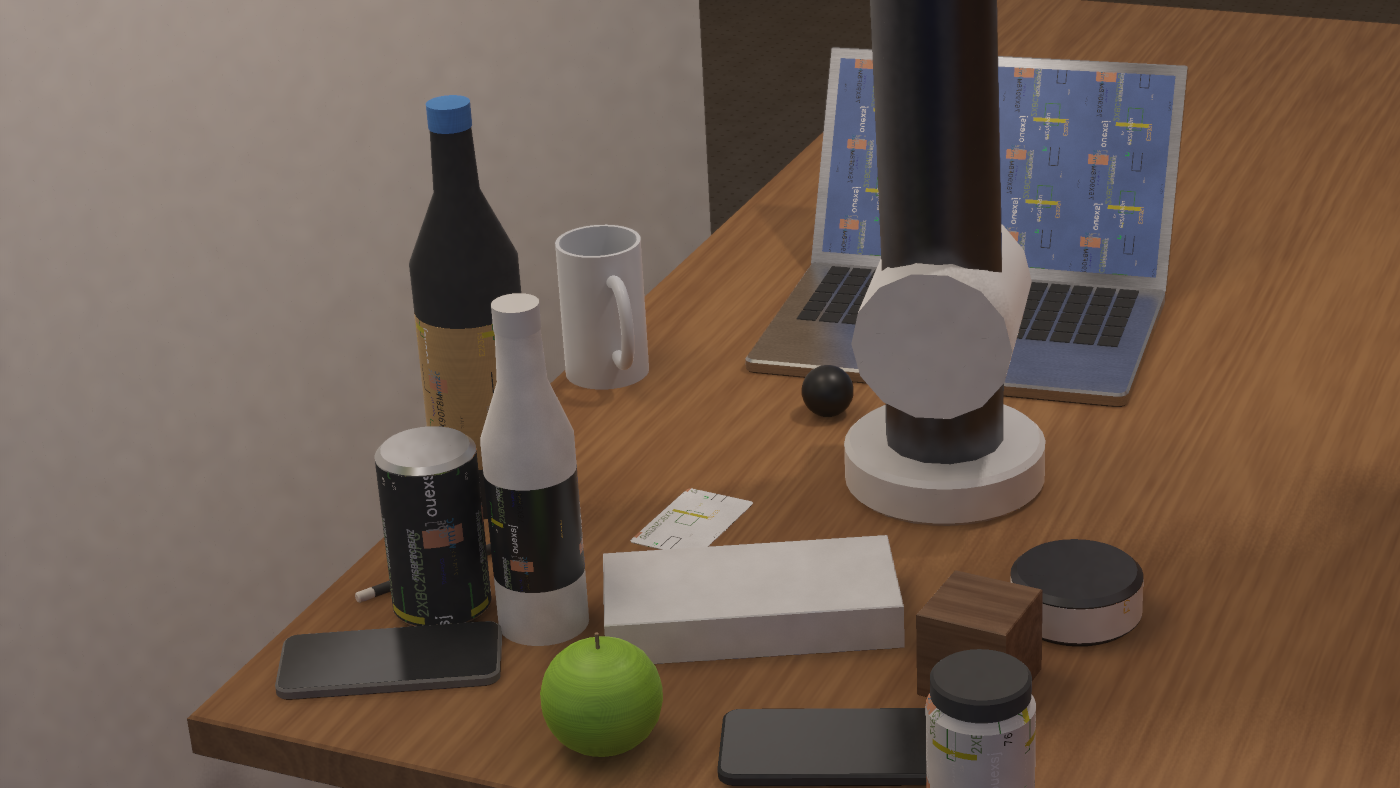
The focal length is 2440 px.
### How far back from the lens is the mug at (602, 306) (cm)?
189 cm

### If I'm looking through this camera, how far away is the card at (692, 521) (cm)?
172 cm

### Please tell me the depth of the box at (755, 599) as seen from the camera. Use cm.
156 cm

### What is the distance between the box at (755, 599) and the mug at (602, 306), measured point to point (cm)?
40 cm

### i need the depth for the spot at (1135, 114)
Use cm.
203 cm

